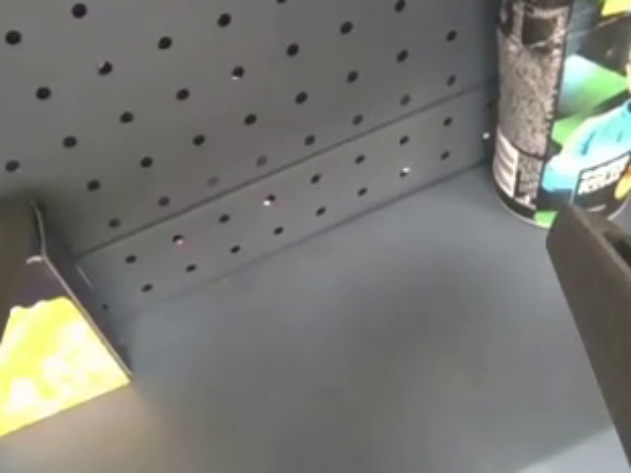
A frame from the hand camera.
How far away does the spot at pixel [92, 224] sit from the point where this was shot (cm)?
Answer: 29.5 centimetres
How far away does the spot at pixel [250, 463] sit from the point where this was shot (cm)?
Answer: 29.1 centimetres
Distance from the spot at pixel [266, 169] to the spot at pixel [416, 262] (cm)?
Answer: 9.1 centimetres
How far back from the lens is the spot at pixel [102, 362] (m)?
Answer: 0.299 metres
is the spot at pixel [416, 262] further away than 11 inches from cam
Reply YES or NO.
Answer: YES
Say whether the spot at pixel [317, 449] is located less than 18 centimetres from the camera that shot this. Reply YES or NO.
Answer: NO
